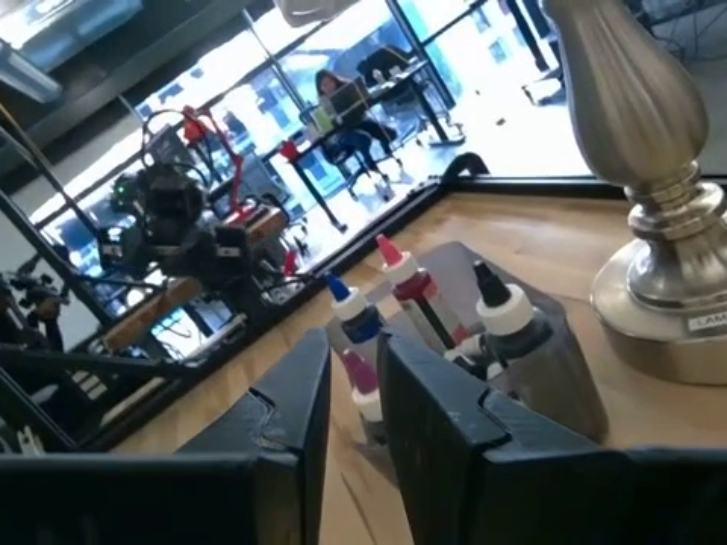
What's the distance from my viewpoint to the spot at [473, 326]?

~0.4 m

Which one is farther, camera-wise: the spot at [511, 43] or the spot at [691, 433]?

the spot at [511, 43]

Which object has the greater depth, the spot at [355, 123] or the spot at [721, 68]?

the spot at [355, 123]

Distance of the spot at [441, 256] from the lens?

~0.4 m

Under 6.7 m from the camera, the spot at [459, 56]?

yes

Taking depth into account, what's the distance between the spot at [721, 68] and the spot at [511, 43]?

~1.7 m

